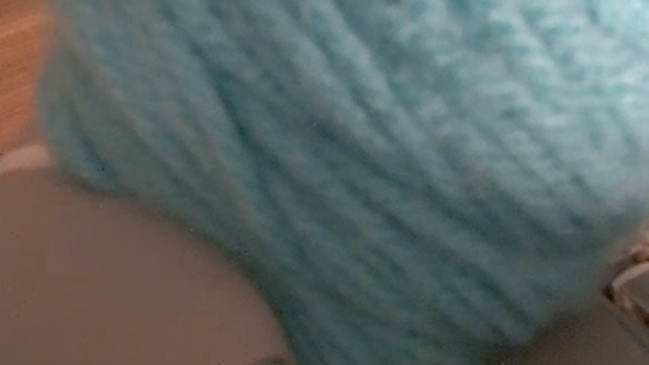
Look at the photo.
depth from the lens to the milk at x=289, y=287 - Milk not found.
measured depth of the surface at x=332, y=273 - 6 cm.
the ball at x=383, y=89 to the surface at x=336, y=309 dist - 3 cm.
